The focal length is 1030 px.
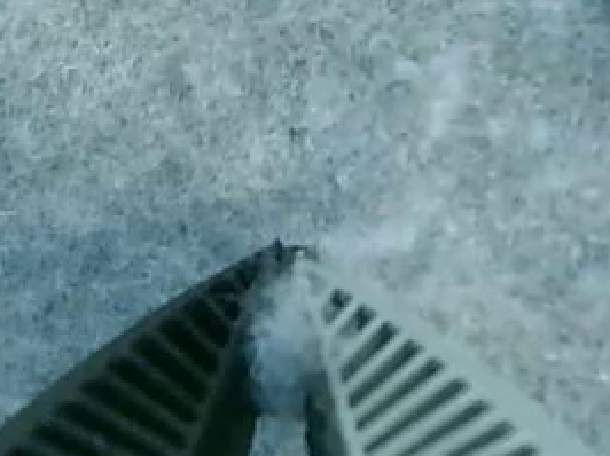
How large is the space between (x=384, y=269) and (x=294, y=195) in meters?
0.015

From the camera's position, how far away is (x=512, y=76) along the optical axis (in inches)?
5.14

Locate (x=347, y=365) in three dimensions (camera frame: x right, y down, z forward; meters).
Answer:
(0.004, 0.013, 0.103)

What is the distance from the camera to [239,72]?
13.7 centimetres

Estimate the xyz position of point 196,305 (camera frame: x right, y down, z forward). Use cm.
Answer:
(-1.2, 0.9, 11.8)

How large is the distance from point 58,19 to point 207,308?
1.99 inches

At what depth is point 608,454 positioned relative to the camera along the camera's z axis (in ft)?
0.424

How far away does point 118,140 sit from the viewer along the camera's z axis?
5.53 inches

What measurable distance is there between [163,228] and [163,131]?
1.3 cm

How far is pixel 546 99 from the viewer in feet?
0.425

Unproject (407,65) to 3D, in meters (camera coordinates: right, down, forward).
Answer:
(0.013, -0.021, 0.133)

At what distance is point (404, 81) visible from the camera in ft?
0.436

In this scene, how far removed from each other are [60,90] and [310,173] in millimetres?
37

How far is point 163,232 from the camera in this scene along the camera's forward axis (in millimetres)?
139

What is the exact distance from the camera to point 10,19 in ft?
0.471

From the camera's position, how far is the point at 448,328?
0.131 m
